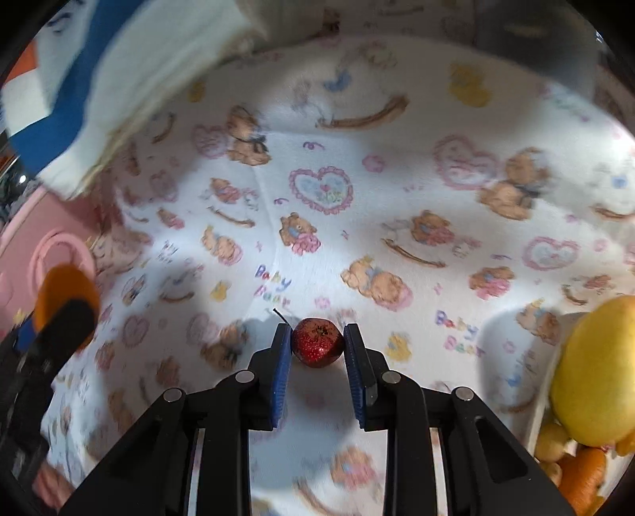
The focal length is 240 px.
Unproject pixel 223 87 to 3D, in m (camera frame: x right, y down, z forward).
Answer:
(-0.048, -0.092, 0.092)

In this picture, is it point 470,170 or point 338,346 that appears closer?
point 470,170

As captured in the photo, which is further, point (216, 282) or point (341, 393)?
point (216, 282)

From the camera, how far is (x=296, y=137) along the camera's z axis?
0.108 m

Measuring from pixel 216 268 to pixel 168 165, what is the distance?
0.092 metres

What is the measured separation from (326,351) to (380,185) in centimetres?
8.3

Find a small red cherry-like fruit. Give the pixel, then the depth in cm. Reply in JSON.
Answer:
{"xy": [317, 346], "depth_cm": 10.5}

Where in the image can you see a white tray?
[541, 401]

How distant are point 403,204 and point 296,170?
60 mm

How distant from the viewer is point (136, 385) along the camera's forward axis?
0.403ft

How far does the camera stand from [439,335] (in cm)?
12.8

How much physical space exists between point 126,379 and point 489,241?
0.255m

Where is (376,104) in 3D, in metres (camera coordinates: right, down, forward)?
(0.023, -0.065, 0.079)

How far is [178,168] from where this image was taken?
0.485 feet

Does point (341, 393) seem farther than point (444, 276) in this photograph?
No

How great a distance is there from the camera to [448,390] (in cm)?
10.7

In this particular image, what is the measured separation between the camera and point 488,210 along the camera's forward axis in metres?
0.093

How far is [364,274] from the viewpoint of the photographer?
6.26 inches

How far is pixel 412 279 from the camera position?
14.9 cm
